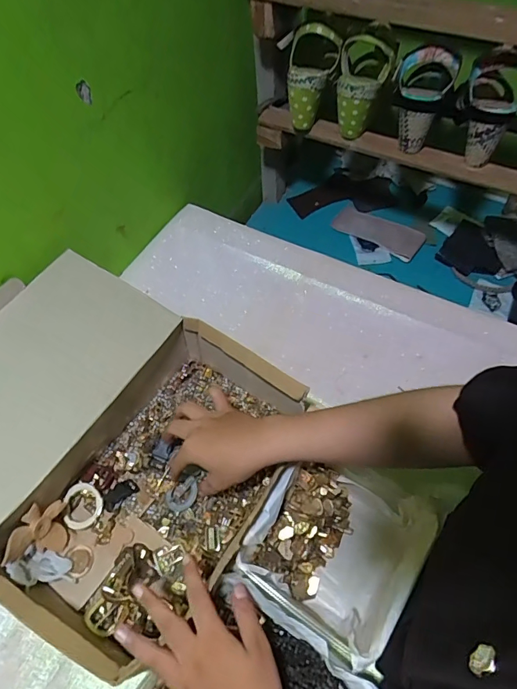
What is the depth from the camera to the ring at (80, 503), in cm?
52.7
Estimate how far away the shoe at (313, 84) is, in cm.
70.1
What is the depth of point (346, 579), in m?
0.45
